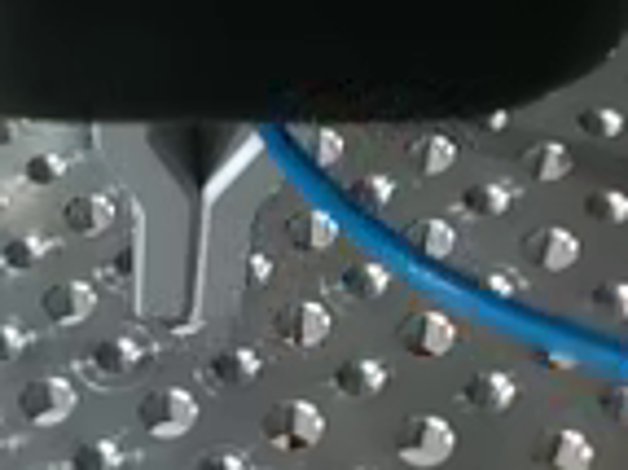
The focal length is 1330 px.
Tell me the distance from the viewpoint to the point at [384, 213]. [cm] roughly 24.3cm
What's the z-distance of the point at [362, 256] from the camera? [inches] roughly 9.3in
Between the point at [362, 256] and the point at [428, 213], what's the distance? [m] roughly 0.016m
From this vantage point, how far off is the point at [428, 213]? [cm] roughly 24.3cm
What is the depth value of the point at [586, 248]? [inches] roughly 9.4in
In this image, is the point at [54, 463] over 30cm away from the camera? no
